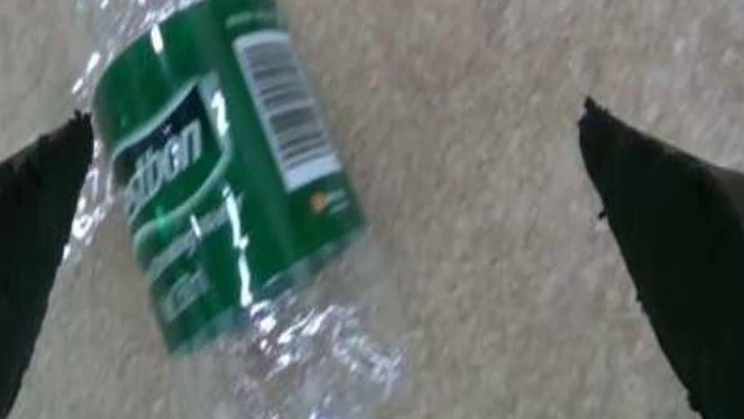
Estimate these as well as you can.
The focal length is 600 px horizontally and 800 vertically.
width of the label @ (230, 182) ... 2.1 in
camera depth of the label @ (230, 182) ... 5.5 in
